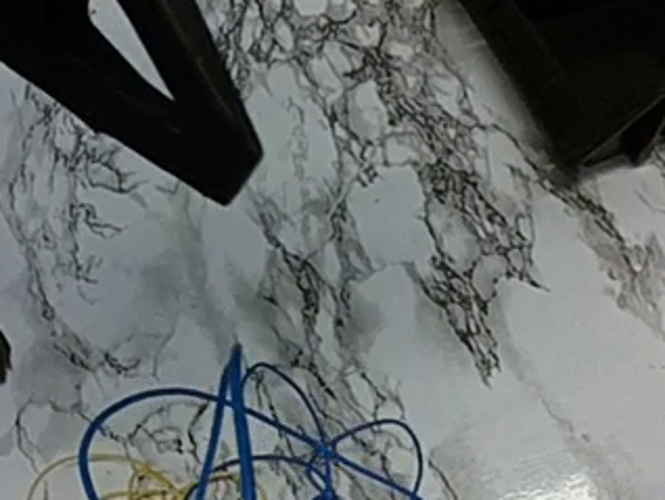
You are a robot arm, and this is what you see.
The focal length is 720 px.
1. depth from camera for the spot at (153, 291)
Around 14.2 inches
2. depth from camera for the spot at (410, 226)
Around 14.6 inches
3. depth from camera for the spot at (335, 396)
Around 13.3 inches
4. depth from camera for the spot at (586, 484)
Around 12.4 inches
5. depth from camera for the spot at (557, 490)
Around 12.4 inches
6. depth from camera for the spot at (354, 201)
Around 14.9 inches
